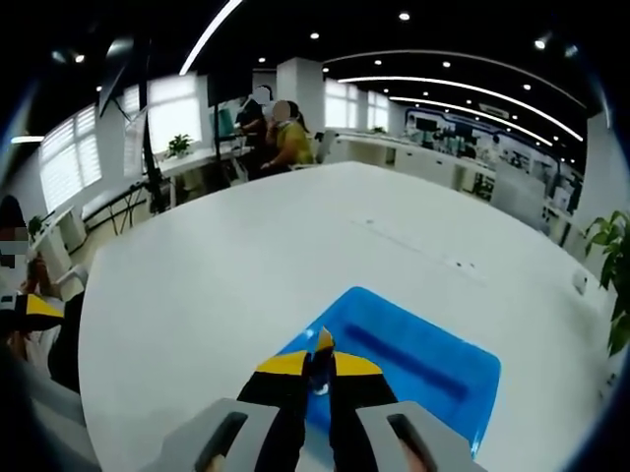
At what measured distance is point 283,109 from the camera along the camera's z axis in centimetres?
152.2

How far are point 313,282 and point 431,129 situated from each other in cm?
522.5

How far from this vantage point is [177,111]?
259.9 centimetres

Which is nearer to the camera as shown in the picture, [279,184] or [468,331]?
[468,331]

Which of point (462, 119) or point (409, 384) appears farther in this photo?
point (462, 119)

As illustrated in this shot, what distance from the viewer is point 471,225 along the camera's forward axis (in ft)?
1.435

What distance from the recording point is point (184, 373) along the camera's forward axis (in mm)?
154

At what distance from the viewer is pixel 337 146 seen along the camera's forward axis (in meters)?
2.734

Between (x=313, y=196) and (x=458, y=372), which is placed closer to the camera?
(x=458, y=372)

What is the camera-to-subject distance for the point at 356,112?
15.310 ft

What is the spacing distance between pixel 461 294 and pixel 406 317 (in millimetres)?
157

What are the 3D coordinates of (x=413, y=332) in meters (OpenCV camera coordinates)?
(0.087, 0.074, 0.164)

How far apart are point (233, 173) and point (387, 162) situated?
2.849 metres

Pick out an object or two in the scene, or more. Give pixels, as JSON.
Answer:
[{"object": "tweezers", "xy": [324, 340]}]

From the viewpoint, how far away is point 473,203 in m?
0.598

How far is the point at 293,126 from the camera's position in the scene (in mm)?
1562

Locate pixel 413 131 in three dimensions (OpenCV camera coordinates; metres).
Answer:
(2.347, -2.926, 4.073)

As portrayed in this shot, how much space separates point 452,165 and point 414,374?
2409 mm
